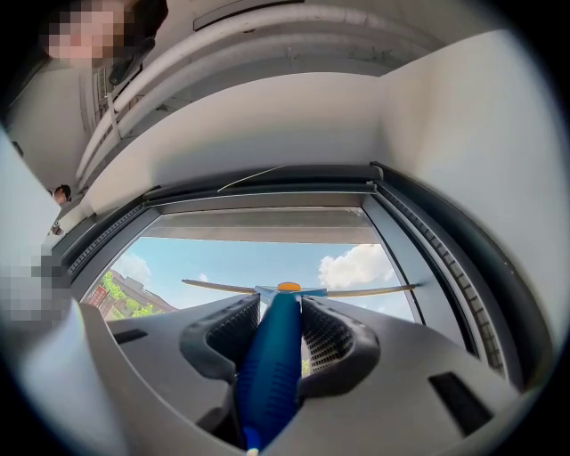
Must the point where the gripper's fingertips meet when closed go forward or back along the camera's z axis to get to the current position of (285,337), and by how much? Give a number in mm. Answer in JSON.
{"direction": "back", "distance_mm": 26}

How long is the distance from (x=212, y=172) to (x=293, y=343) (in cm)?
51.1

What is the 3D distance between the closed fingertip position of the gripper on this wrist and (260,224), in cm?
31.6

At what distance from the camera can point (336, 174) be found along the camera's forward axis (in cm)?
28.8

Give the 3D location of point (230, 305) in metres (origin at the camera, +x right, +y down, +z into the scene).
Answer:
(-0.032, 0.051, 0.079)

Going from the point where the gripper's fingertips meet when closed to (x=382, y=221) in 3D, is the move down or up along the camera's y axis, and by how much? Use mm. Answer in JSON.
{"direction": "up", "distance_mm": 70}

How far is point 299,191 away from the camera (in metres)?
0.288

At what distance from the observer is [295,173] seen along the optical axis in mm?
306

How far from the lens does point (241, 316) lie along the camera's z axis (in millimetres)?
79

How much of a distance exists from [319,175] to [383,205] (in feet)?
0.512

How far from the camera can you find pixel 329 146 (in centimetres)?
33.2

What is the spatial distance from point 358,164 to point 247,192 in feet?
1.111

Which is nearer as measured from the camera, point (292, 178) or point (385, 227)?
point (385, 227)

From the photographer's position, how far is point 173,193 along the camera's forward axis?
36.4 cm

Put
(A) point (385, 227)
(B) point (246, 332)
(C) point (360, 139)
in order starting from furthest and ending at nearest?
(C) point (360, 139) > (A) point (385, 227) > (B) point (246, 332)

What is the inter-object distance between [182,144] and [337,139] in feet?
1.688

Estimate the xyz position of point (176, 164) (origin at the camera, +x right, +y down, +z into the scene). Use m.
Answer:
(-0.396, -0.254, 0.412)

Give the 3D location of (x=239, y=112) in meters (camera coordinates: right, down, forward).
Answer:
(-0.114, -0.334, 0.300)

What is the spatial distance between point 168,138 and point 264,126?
370 mm

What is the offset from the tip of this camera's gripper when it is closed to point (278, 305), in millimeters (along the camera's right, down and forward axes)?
(6, 11, -2)

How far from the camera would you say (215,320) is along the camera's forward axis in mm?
61

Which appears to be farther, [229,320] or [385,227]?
[385,227]

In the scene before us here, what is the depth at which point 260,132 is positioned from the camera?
0.332 m

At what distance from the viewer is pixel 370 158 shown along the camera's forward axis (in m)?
0.329

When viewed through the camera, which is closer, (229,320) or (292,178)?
(229,320)

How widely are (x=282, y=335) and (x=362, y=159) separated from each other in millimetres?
456

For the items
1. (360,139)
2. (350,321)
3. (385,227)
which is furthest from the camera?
(360,139)
